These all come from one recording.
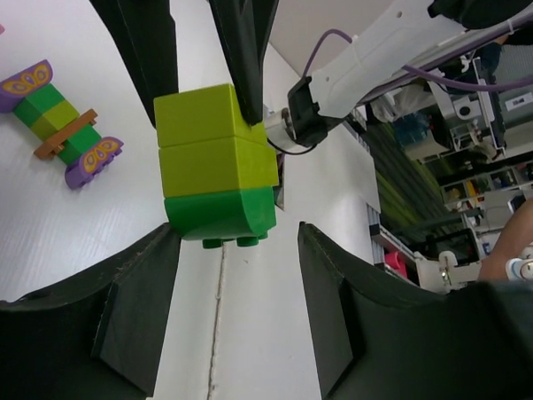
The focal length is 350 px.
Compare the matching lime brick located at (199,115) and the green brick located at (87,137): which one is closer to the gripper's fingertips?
the matching lime brick

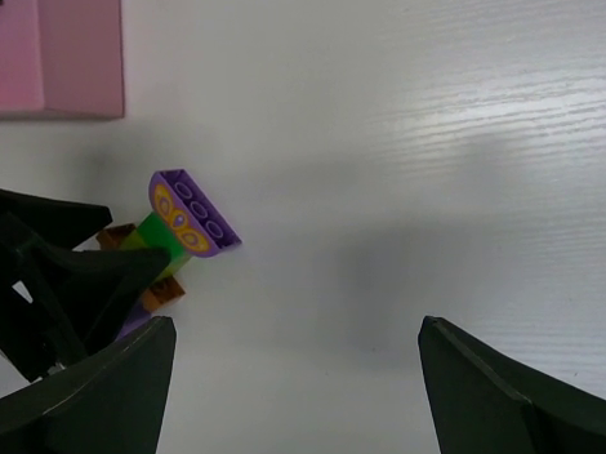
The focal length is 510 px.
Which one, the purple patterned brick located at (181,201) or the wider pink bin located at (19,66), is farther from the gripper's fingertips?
the wider pink bin

